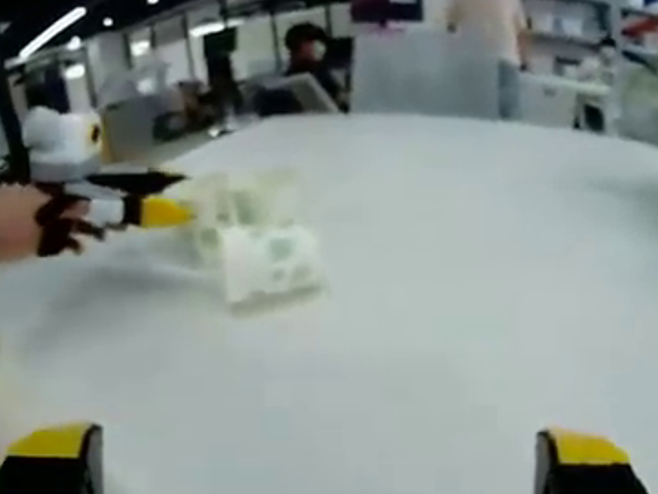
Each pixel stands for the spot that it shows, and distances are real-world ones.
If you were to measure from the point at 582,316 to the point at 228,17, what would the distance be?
238.02 inches

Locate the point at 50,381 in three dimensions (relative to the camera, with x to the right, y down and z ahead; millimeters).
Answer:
(-234, 111, 248)

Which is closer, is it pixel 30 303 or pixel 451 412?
pixel 451 412

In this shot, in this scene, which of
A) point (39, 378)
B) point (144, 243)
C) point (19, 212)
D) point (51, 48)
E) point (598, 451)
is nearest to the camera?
point (598, 451)

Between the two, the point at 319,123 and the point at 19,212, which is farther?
the point at 319,123

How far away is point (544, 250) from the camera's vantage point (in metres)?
0.361

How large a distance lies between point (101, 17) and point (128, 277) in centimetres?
623.7

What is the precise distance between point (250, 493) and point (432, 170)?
1.774 ft

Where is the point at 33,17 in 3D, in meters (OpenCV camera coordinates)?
(-4.192, -3.406, 3.600)

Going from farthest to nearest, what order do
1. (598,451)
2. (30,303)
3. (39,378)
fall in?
(30,303)
(39,378)
(598,451)

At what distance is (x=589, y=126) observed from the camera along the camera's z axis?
7.023 ft

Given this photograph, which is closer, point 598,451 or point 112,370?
point 598,451

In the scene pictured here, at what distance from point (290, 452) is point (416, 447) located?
7.1 cm

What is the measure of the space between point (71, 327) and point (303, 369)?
0.244m

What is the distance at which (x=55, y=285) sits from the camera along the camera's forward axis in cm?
39.5

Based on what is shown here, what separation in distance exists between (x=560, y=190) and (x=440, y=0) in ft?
15.883

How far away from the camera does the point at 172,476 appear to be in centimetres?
18.1

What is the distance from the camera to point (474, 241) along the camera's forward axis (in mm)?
390

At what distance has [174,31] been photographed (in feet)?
16.127

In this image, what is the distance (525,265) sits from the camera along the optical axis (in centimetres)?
34.2

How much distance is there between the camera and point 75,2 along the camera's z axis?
12.514 ft

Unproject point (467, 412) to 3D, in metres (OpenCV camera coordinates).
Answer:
(0.084, 0.099, 0.208)

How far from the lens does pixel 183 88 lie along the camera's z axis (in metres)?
5.025
